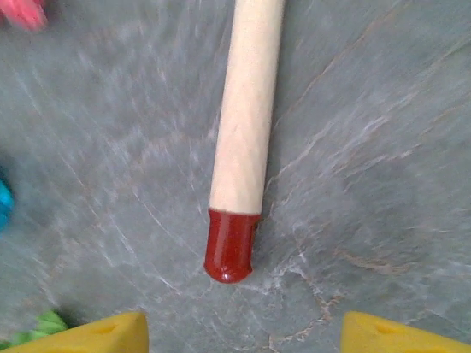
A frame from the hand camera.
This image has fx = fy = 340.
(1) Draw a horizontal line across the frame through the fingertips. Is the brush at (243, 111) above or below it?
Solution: The brush at (243, 111) appears above the fingertips in the frame.
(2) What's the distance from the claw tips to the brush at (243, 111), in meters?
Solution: My estimate: 0.084 m.
